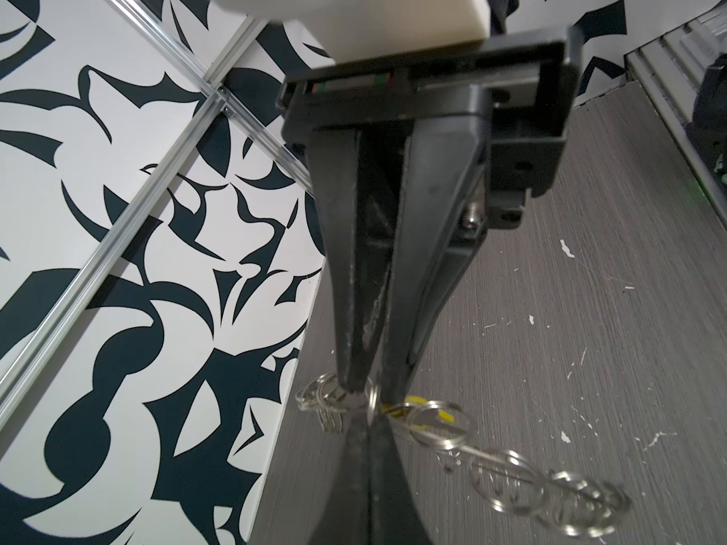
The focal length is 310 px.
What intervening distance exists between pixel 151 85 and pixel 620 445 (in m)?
0.918

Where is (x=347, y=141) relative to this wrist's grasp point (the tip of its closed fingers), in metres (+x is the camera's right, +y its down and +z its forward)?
(-0.005, -0.087, 0.001)

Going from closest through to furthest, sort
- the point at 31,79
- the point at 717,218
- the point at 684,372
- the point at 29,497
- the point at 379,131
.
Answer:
the point at 379,131
the point at 684,372
the point at 717,218
the point at 29,497
the point at 31,79

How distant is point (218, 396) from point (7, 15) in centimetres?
66.7

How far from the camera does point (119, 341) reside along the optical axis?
503mm

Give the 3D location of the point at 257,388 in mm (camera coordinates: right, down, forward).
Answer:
(-227, 231, 665)

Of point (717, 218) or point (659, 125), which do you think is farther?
point (659, 125)

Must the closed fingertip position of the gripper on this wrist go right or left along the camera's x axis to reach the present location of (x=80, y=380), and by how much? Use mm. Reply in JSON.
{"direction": "left", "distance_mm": 419}

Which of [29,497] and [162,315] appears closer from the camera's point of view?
[29,497]

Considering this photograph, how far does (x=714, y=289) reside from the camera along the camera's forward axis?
0.319 meters

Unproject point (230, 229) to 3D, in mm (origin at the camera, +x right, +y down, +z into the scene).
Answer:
(-301, -93, 690)

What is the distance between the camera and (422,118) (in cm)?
8.7

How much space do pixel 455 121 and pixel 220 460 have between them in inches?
26.95

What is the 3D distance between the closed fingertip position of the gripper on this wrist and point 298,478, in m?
0.554

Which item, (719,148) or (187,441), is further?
(187,441)

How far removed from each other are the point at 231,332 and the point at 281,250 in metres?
0.231

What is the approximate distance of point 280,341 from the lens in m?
0.732

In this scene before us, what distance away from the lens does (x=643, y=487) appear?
290 mm

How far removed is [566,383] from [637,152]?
13.25 inches

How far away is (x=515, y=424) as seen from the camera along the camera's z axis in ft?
1.243

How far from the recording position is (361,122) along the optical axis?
9.6cm

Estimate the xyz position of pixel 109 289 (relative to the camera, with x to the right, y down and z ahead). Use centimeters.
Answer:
(-41.7, 2.4, 50.4)

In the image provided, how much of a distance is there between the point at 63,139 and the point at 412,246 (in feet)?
2.193

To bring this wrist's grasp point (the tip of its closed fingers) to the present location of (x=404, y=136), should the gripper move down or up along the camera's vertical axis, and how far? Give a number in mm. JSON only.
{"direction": "up", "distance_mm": 88}

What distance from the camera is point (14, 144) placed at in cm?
44.3

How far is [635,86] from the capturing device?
48.7 centimetres

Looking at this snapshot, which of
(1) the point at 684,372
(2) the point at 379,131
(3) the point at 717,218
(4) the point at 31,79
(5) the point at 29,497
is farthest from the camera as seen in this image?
(4) the point at 31,79
